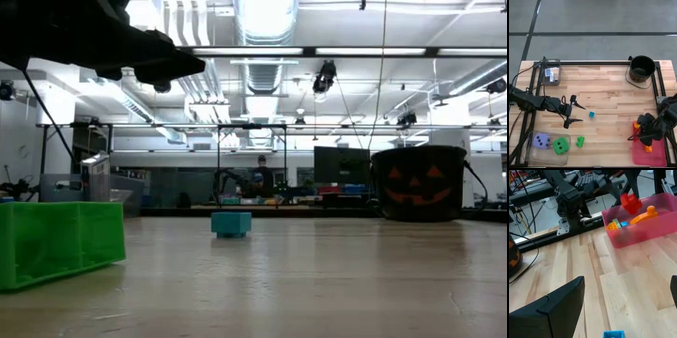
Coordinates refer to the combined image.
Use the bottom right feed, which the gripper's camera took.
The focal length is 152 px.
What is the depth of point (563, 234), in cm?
58.4
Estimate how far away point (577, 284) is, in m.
0.09
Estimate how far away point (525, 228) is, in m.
1.16
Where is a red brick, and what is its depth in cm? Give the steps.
Position in the image: (630, 203)
Edges: (621, 194), (638, 210)
Size in the image = √((638 − 621)² + (210 − 194)²) = 23 px
Physical size ≈ 6.0 cm
Depth = focal length × physical size / size in the image = 152 × 6.0 / 23 = 39.7 cm
